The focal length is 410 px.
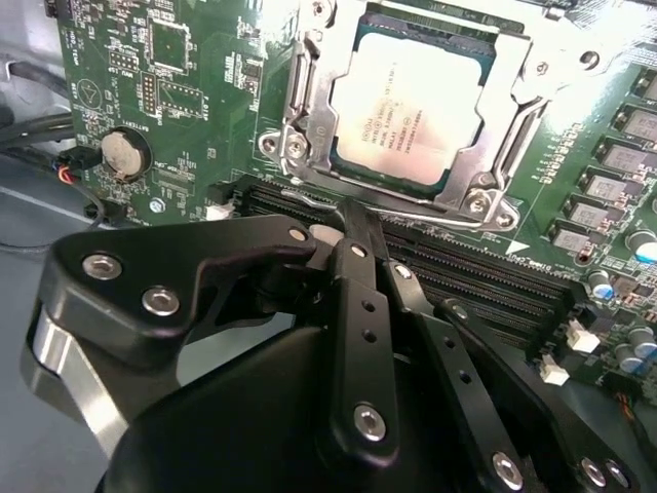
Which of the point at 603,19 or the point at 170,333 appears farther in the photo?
the point at 603,19

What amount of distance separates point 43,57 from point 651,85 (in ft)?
0.795

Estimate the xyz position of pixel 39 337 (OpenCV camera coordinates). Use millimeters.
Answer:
(-51, 17, 72)

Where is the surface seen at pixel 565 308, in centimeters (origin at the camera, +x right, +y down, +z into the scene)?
(9.0, 2.4, 15.2)

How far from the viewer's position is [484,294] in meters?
0.168

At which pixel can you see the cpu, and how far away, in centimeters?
[409, 103], 13.3 centimeters

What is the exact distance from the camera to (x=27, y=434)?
120 mm

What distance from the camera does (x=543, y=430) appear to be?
3.39 inches

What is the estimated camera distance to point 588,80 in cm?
12.2

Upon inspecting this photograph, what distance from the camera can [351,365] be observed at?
0.239 ft

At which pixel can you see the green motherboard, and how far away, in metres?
[185, 92], 0.163 metres

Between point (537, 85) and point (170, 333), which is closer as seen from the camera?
point (170, 333)

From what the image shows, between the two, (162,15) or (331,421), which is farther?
(162,15)

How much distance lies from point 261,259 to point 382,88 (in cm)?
7.3

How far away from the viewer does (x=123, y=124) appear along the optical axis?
0.587ft

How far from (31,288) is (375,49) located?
16.1cm

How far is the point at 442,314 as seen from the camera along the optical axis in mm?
117

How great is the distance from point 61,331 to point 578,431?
0.340 feet

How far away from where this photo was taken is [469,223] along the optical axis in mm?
153
